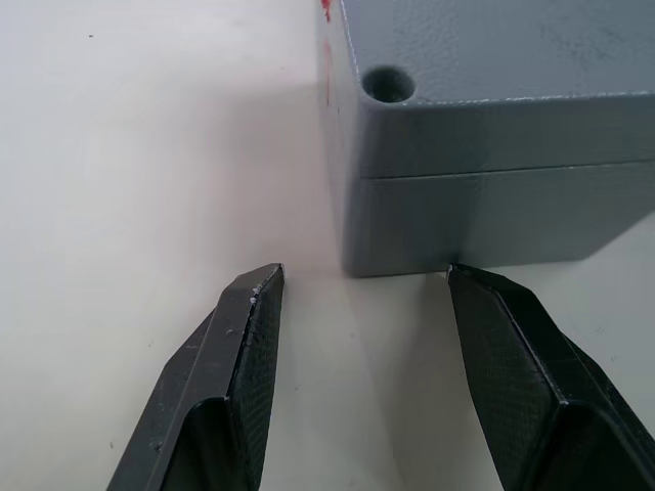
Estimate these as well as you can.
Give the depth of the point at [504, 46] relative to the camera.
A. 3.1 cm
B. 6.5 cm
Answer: B.
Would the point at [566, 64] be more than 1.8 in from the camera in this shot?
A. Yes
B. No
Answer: A.
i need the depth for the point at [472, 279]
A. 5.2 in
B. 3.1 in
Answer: B.
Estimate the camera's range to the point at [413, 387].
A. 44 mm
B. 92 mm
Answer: B.
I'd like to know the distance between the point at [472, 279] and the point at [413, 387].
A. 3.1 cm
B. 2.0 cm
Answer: A.
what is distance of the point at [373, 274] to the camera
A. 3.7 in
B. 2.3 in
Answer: A.
